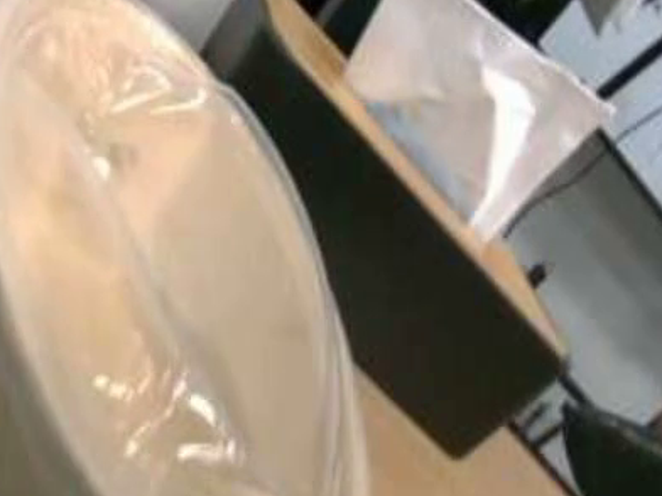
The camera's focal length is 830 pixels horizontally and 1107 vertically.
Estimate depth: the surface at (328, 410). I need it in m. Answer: I'd estimate 0.266 m.
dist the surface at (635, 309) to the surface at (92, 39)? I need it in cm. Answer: Close to 291.2 cm.
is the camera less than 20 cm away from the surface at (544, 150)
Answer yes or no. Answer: No.
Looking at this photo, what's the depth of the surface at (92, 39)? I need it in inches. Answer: That's 11.0 in.
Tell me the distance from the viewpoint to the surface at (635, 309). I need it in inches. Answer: 117.5 in or so.
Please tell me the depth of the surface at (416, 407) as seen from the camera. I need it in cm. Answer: Estimated at 50.5 cm.
